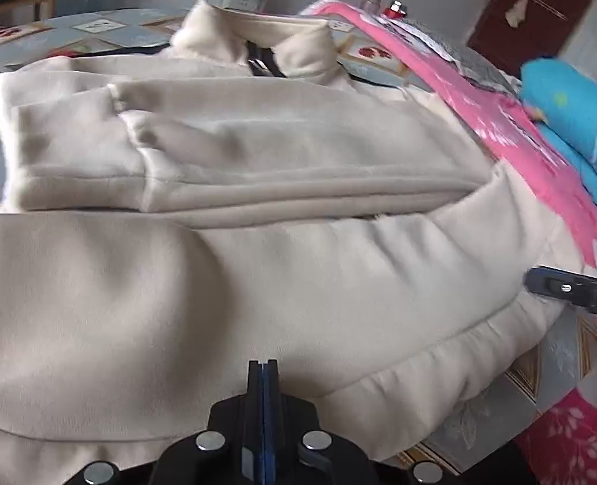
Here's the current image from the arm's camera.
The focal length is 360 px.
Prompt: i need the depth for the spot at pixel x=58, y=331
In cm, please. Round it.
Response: approx. 10cm

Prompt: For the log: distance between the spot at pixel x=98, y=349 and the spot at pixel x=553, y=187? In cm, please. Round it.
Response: approx. 59cm

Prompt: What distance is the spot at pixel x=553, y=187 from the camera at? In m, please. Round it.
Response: approx. 0.45m

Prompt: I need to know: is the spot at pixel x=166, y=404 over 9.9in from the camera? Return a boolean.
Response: false

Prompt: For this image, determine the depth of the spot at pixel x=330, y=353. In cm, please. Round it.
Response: approx. 14cm

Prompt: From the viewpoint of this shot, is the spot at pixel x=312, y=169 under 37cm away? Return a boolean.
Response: true

